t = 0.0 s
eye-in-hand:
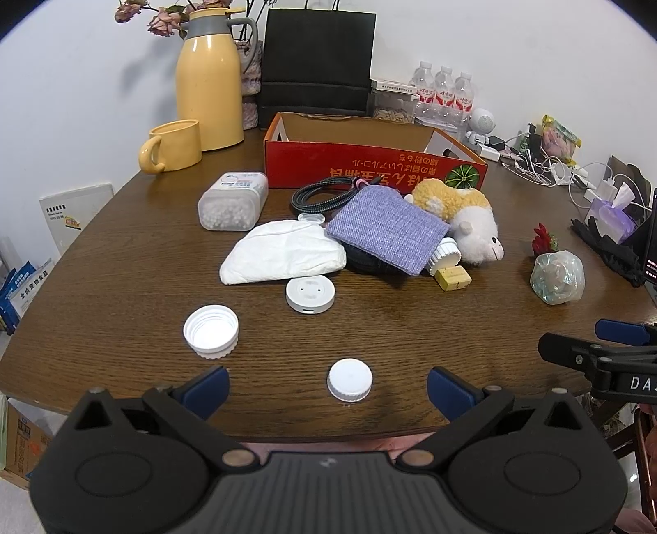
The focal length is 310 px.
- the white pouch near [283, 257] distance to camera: 0.267 m
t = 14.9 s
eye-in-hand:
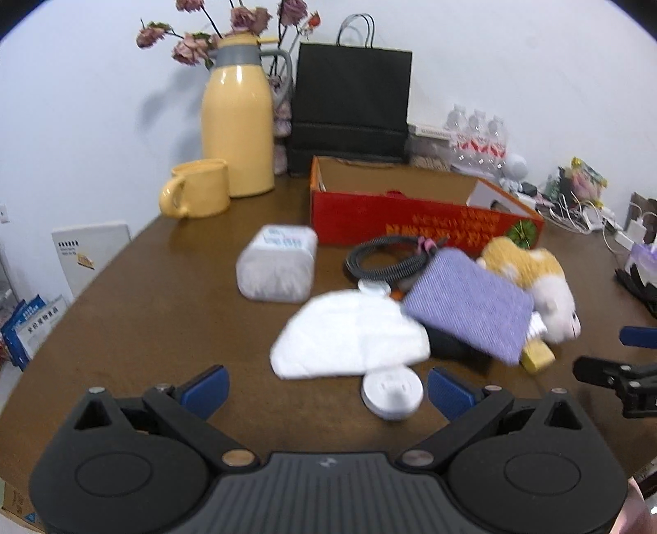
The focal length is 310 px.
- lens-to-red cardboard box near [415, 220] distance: 0.342 m
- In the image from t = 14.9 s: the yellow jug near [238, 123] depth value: 0.444 m
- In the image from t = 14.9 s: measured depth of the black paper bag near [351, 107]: 0.572 m
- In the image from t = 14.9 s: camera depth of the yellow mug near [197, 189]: 0.411 m
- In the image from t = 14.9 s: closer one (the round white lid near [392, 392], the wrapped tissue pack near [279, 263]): The round white lid
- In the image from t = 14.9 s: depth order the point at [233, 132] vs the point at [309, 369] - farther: The point at [233, 132]
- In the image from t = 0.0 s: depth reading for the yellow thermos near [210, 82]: 0.433 m
